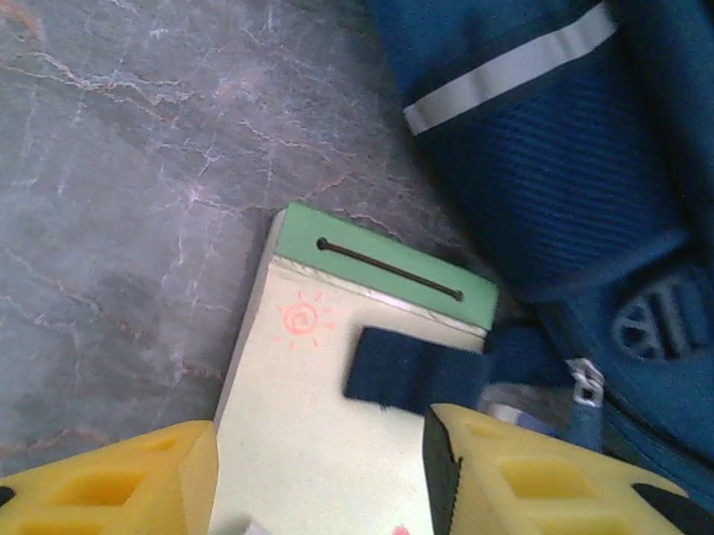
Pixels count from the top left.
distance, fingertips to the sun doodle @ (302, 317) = 6.6 cm
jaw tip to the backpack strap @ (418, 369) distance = 7.7 cm
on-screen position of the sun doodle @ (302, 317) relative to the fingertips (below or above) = above
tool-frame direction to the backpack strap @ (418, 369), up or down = down
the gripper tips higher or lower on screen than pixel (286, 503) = higher
